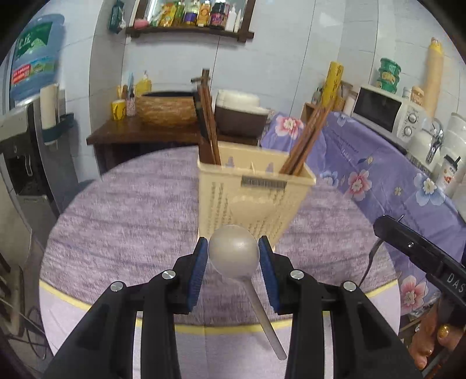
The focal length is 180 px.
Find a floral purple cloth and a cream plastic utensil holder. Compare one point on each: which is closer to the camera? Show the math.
Floral purple cloth: at (350, 157), depth ≈ 76.0 cm
Cream plastic utensil holder: at (245, 191), depth ≈ 20.3 cm
Depths: 20.3 < 76.0
Closer to the camera: cream plastic utensil holder
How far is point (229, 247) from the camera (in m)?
0.117
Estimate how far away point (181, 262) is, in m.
0.092
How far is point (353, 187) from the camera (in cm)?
70.3
